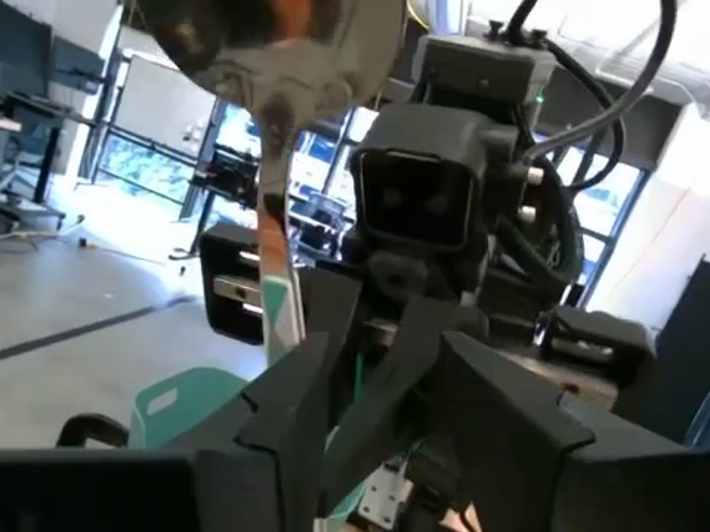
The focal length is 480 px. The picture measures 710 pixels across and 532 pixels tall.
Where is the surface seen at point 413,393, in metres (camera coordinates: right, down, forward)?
(0.019, 0.041, 0.154)

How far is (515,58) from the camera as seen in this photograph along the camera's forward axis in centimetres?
20.9

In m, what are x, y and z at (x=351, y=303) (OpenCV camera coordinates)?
(-0.001, 0.014, 0.177)

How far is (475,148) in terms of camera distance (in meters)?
0.175

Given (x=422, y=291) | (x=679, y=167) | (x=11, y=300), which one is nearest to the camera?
(x=422, y=291)

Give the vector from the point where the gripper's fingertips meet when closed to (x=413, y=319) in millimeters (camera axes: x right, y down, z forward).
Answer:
(14, -1, 62)

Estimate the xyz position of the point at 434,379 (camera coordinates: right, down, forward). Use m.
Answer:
(0.026, 0.038, 0.160)

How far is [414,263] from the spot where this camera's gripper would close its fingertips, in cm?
9.0

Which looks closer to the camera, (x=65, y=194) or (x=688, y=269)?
(x=688, y=269)

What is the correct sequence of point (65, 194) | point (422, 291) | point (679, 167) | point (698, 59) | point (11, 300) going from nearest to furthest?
point (422, 291) → point (11, 300) → point (698, 59) → point (679, 167) → point (65, 194)

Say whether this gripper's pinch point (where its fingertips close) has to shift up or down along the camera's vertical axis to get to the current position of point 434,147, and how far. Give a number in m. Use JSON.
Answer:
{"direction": "up", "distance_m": 0.063}

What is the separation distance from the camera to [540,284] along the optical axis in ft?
0.686

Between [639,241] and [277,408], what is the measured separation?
16.443 feet

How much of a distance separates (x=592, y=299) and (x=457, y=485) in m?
4.393

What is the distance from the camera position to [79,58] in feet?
12.827

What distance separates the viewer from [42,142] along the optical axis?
383.0 centimetres

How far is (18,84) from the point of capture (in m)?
3.478

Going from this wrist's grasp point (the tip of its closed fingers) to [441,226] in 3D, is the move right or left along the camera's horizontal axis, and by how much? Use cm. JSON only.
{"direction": "right", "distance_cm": 2.7}

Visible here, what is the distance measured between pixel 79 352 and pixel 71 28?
10.346 feet

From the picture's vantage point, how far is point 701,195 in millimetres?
4209

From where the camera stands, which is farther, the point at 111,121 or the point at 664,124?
the point at 111,121

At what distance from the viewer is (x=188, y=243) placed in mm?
4734

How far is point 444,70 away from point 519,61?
0.032m

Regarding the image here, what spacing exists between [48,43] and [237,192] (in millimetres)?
1870

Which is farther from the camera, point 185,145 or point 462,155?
point 185,145

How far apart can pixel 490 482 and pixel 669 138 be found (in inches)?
206.72

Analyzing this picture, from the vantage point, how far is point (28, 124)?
360.7cm
